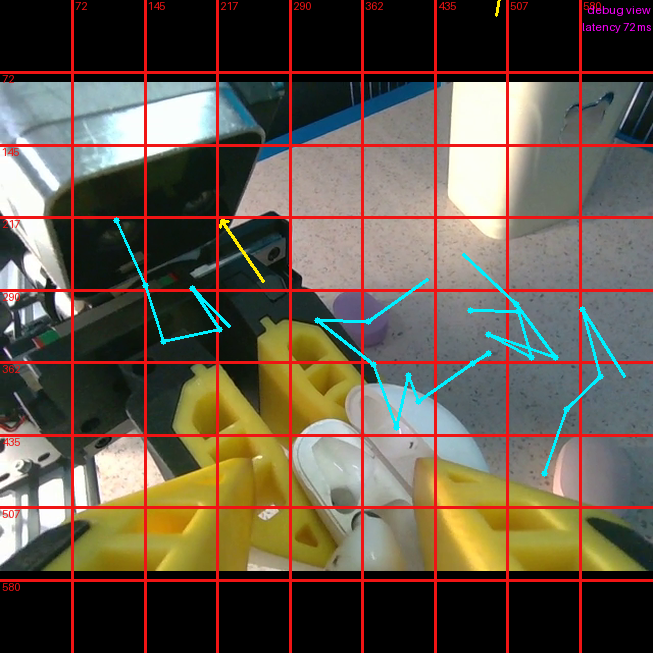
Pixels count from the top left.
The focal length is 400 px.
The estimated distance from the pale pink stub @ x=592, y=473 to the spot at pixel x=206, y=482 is 28 cm.
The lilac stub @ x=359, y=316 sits 37 cm from the camera.
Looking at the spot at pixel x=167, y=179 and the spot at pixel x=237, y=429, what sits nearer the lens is the spot at pixel x=167, y=179.
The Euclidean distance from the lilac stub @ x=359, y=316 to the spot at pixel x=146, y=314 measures 27 cm.
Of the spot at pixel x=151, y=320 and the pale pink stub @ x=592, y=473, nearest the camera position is the spot at pixel x=151, y=320.
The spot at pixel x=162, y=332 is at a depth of 12 cm.
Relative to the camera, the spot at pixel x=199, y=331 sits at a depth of 13 cm.
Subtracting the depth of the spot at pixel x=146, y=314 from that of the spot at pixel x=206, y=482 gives -3 cm.
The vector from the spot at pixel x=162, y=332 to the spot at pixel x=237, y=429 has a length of 4 cm.
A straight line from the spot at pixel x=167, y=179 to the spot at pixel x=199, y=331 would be 6 cm long.
